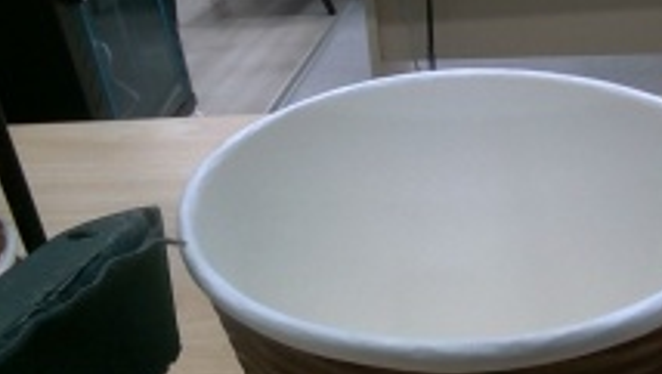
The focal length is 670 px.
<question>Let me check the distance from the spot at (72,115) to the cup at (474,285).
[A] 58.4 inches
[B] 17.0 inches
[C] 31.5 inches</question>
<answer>A</answer>
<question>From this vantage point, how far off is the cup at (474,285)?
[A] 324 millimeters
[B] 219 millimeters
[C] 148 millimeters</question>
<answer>C</answer>
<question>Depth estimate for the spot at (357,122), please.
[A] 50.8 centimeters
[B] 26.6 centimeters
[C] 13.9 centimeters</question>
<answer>C</answer>
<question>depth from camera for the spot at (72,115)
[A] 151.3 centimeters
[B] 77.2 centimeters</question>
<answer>A</answer>
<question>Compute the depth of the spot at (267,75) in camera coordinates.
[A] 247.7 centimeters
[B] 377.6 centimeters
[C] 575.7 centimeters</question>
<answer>A</answer>
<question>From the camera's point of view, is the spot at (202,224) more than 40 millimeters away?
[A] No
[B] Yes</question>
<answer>B</answer>
